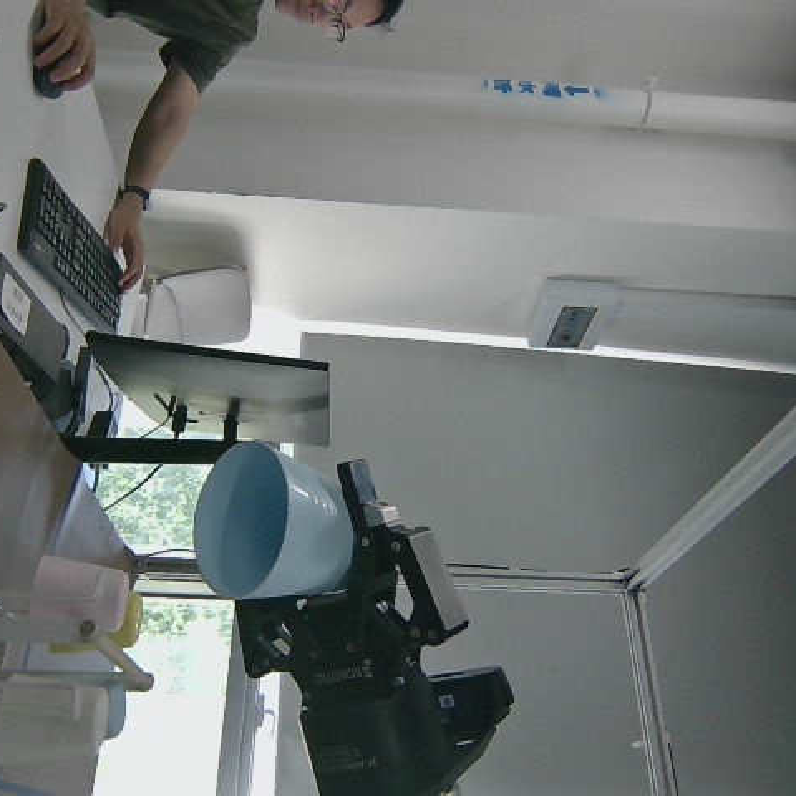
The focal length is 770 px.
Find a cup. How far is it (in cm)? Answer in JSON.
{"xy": [284, 543], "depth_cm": 42.2}
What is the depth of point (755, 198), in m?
2.414
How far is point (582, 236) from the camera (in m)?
2.417
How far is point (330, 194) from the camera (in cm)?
233.1
